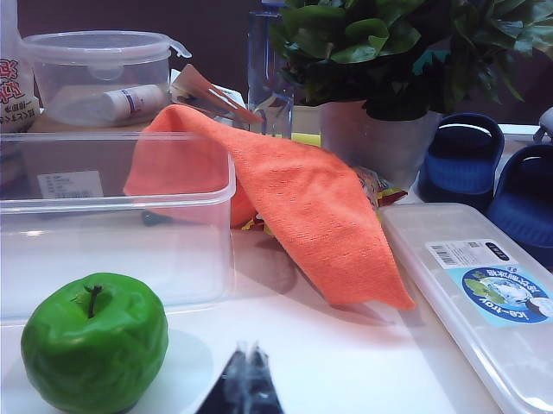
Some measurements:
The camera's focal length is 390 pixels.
In the left-right direction, the green apple at (92, 341) is displaced from the claw by 9 cm left.
The planar move that aligns the end effector with the potted plant at (390, 52) is 9 cm right and 2 cm up.
The depth of the potted plant at (390, 52) is 32 cm.
The approach-axis offset between the TCP and the orange towel at (310, 207) is 22 cm.
Projected onto the approach axis, the distance from the fingertips to the green apple at (92, 341) comes to 8 cm.
For alignment with the orange towel at (310, 207), the direction of travel is right.
The lateral shift required before the jaws line up with the flat lid at (484, 293) is 16 cm right.
